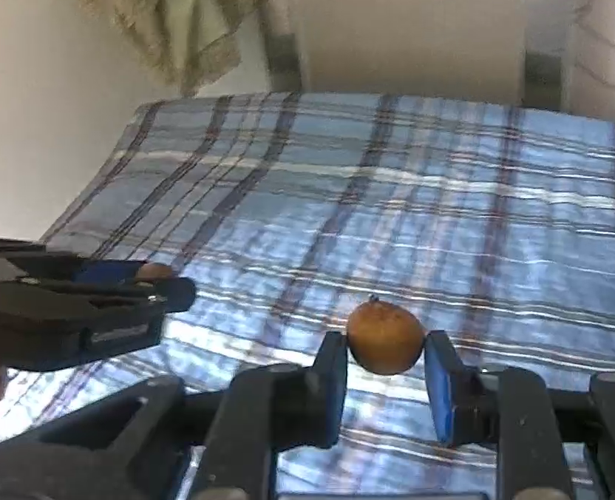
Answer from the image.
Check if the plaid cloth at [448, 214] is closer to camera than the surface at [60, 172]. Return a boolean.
True
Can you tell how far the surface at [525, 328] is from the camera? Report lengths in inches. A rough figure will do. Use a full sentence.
Looking through the camera, the surface at [525, 328] is about 13 in away.
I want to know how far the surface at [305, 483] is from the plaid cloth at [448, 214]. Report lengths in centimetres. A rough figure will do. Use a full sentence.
The distance of the surface at [305, 483] from the plaid cloth at [448, 214] is about 25 cm.
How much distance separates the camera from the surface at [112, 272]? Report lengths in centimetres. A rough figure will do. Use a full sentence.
The camera sees the surface at [112, 272] at a depth of 28 cm.
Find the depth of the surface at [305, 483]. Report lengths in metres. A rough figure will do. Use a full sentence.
From where the picture was taken, the surface at [305, 483] is about 0.26 m away.
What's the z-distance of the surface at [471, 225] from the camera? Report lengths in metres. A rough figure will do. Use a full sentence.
The surface at [471, 225] lies at roughly 0.41 m from the camera.
